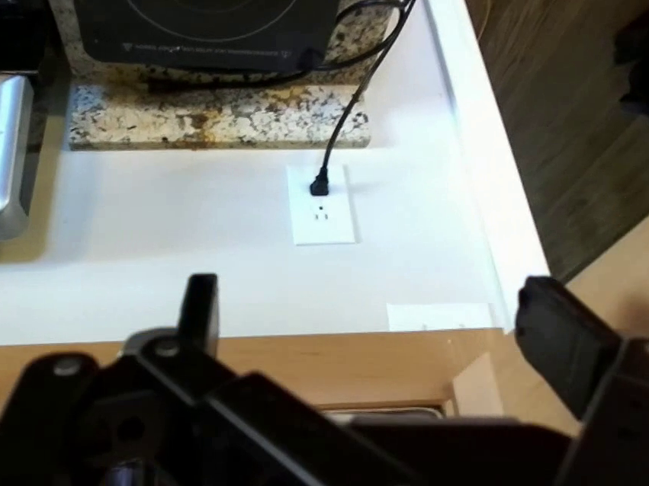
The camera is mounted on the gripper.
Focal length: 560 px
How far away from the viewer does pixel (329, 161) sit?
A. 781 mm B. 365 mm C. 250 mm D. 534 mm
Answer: A
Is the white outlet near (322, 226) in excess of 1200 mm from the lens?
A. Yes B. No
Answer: B
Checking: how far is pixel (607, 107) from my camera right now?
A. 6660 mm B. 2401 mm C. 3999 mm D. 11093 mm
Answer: B
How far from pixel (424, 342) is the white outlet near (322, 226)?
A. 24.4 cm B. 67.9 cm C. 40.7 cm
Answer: C
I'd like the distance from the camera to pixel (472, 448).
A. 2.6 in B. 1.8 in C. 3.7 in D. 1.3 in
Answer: C
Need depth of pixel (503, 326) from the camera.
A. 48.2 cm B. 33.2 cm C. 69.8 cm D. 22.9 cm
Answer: C
